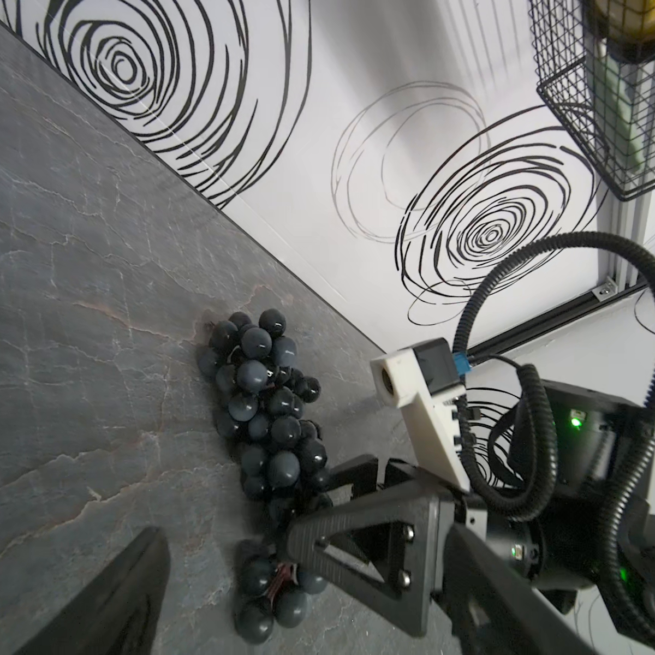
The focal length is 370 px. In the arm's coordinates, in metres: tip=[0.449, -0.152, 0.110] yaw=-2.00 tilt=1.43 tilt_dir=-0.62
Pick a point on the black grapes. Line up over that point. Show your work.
Black grapes: pixel (264, 408)
Where the gripper would land: (73, 626)
Offset right in the picture ≈ 0.058 m
Offset up in the picture ≈ 0.117 m
Picture right, in the arm's axes = (cos(yaw), sin(yaw)) = (cos(-2.00), sin(-2.00)) = (-0.416, -0.909)
Picture up, in the arm's axes = (-sin(yaw), cos(yaw)) = (0.909, -0.416)
Move = offset right × picture right + offset up × picture up = 0.058 × (-0.416, -0.909) + 0.117 × (0.909, -0.416) = (0.082, -0.101) m
Target = tip + move = (0.449, -0.152) + (0.082, -0.101) = (0.531, -0.253) m
Length of the move = √(0.082² + (-0.101)²) = 0.130 m
Lined up to begin with (within 0.02 m)? 0.130 ≥ 0.02, so no
